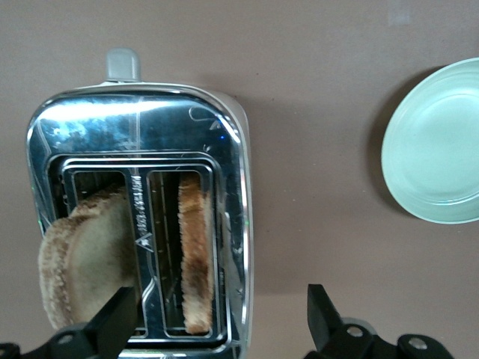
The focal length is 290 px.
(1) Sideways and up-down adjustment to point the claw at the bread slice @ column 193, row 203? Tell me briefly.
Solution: Just 0.023 m to the left and 0.045 m up.
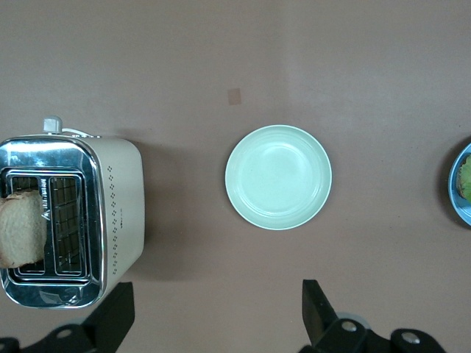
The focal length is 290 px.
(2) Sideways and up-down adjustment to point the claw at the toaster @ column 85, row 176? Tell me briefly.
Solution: Just 0.193 m to the left and 0.048 m up.
